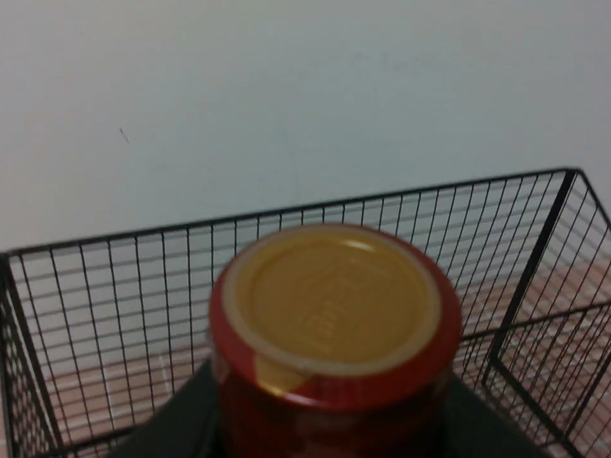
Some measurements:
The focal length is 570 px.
> Ranking the point at (x=487, y=175) and the point at (x=254, y=309) by distance from the camera, which comes out farther? Reply in plain English.
The point at (x=487, y=175), I'd say.
> From where this photo was taken, how far away is the point at (x=175, y=83)? Reply in plain English.
The camera is 381 mm from the point at (x=175, y=83).
> I'm trying to figure out how much farther back the point at (x=214, y=169) is than the point at (x=337, y=332). Any idea? Reply in plain English.
About 360 mm further away.
> how far away is the point at (x=39, y=63) from the camera in this shot
Reply in plain English.
Depth: 345 mm.
> what is distance of the point at (x=18, y=224) to the camera
Reply in plain English.
It's about 403 mm away.
